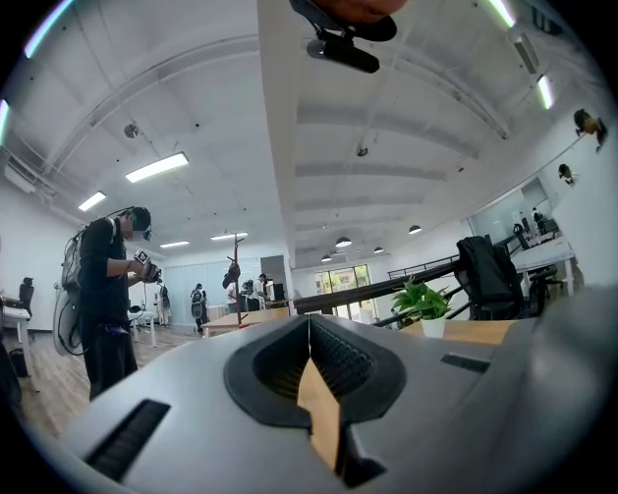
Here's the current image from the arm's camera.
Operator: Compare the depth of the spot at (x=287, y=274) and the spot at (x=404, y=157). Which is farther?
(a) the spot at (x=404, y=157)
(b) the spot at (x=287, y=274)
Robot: b
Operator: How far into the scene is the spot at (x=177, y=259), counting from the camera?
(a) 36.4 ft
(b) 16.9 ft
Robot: b
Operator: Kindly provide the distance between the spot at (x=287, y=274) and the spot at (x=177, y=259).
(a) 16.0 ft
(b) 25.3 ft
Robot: a
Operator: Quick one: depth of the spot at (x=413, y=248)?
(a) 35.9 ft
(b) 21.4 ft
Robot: b
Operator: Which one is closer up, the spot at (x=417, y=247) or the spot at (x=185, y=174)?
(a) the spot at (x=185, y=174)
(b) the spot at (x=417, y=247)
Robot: a
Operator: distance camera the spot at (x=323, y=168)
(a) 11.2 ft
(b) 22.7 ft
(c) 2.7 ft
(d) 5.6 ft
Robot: a
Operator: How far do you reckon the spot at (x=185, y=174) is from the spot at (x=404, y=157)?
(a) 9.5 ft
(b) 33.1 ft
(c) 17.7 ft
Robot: c
